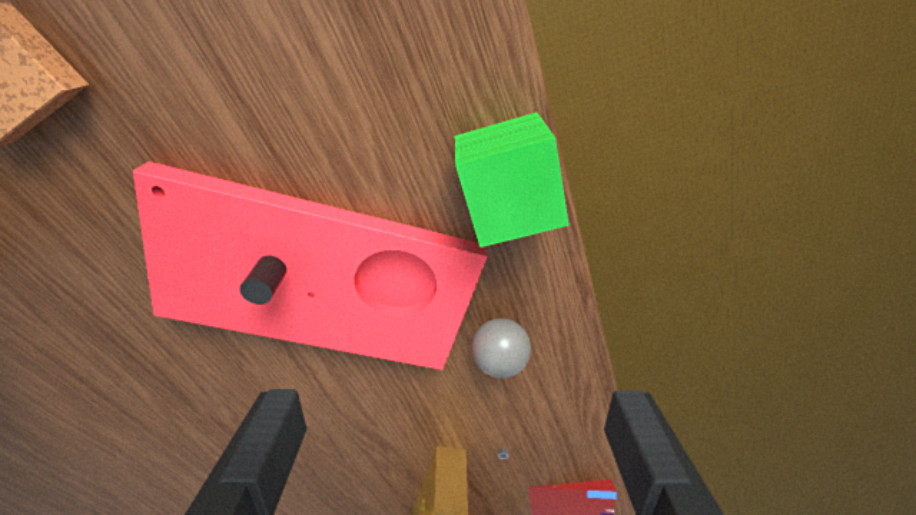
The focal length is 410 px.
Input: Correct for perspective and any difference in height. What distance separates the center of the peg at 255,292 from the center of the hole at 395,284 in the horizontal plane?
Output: ~75 millimeters.
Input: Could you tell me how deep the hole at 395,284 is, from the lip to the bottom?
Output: ~9 millimeters.
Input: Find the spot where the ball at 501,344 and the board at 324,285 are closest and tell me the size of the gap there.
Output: ~12 millimeters.
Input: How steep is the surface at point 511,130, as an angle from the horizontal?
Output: ~90 deg.
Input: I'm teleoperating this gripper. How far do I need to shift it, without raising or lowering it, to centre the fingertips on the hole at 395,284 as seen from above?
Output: ~54 millimeters.
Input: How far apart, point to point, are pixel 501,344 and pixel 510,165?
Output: ~124 millimeters.
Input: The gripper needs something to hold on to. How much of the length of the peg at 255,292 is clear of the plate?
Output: ~24 millimeters.
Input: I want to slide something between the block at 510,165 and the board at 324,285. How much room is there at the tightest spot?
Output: ~22 millimeters.
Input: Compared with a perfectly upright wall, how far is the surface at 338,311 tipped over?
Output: ~90 deg.
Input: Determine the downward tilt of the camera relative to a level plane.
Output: ~57 deg.
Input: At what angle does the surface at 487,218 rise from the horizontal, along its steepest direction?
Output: ~0 deg.
